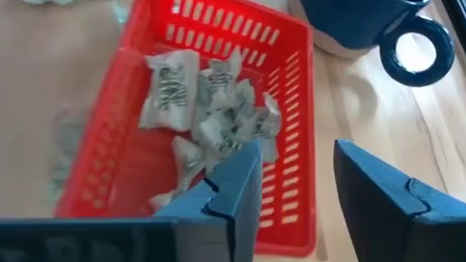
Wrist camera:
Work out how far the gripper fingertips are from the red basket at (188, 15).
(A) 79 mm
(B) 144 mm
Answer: B
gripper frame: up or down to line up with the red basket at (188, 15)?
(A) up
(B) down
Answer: A
